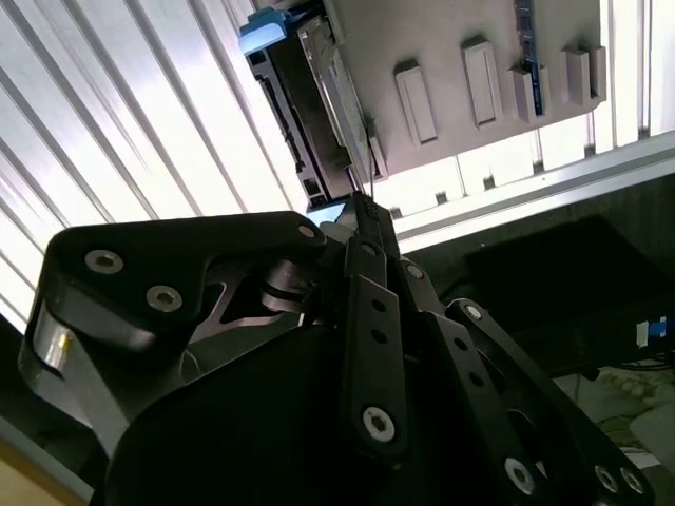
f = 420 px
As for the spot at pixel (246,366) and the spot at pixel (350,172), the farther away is the spot at pixel (350,172).
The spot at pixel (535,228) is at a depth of 1.260 metres.
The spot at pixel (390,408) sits 0.069 metres from the camera.
